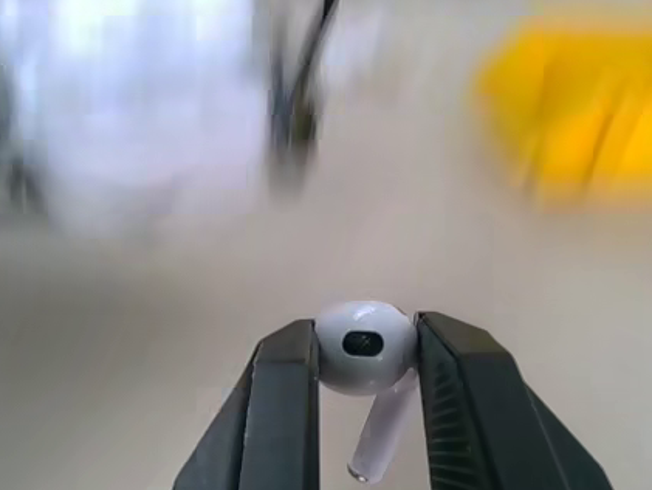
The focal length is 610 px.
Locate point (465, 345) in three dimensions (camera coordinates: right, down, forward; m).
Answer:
(0.019, 0.013, 0.081)

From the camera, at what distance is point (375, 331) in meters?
0.10

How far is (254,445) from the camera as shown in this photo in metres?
0.06

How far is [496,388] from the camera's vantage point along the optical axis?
7.0cm

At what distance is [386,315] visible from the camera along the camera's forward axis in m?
0.10

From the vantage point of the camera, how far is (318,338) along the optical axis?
9.7 centimetres

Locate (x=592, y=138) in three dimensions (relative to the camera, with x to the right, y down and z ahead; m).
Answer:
(0.152, -0.060, 0.352)

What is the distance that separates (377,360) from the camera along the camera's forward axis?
95 mm

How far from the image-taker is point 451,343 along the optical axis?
0.269ft

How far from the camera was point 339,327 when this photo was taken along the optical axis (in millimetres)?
98

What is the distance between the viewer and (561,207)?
347 mm

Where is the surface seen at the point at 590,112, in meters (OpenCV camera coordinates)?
(0.148, -0.073, 0.344)
